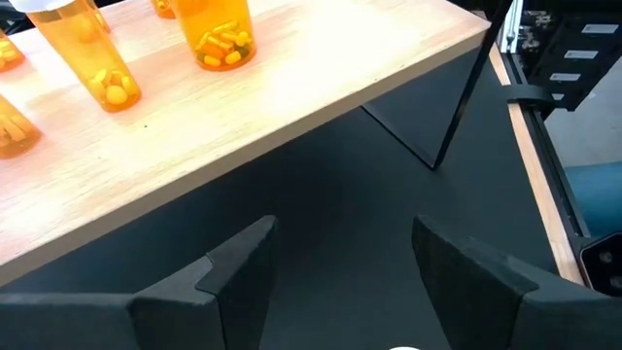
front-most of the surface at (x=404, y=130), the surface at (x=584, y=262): the surface at (x=584, y=262)
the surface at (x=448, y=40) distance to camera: 8 in
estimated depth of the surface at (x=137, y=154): 6 in
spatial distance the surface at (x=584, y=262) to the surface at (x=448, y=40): 8 in
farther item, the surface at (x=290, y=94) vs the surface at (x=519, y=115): the surface at (x=519, y=115)
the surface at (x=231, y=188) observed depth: 13 in
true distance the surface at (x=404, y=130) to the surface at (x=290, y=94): 8 in
